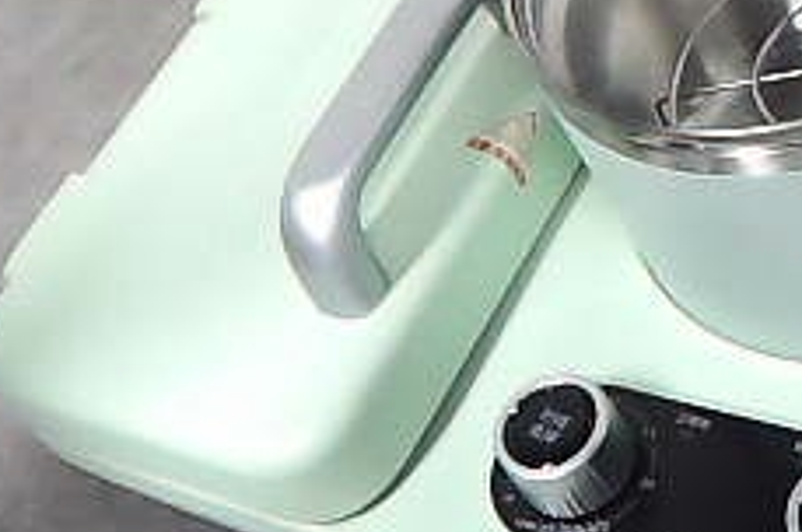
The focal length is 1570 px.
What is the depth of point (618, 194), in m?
0.404
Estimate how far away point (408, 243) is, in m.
0.446
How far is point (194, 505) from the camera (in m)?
0.489
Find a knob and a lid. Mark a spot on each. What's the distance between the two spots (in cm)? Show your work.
Knob: at (565, 439), depth ≈ 40.7 cm
Lid: at (705, 43), depth ≈ 39.7 cm
Gap across the image ≈ 10.6 cm
Depth gap = 40.7 - 39.7 = 1.0 cm
Distance = √(gap across the image² + depth gap²) = √(10.6² + 1.0²) = 10.6 cm
